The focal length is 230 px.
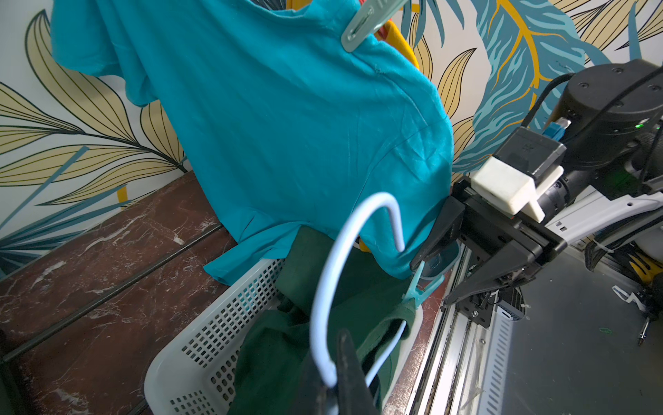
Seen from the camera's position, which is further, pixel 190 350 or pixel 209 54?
pixel 190 350

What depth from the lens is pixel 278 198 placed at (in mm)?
416

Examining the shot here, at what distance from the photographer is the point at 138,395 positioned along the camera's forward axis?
35.6 cm

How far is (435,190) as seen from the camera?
0.23 m

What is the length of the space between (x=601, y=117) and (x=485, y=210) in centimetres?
10.1

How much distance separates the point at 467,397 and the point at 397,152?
0.46 meters

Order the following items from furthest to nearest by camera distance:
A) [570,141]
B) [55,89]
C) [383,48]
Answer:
[55,89], [570,141], [383,48]

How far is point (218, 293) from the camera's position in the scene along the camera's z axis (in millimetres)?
461

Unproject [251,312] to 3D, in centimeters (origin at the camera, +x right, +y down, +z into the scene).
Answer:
(-14.3, 17.8, 41.9)

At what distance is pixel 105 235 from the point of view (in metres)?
0.50

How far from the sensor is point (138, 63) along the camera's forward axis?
12.03 inches

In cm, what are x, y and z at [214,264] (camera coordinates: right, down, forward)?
(-22.6, 10.4, 44.9)

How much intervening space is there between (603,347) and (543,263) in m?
0.55

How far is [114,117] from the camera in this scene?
18.37 inches

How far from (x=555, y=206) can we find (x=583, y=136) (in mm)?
66

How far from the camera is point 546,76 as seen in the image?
1.723 ft

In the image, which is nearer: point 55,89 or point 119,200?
point 55,89
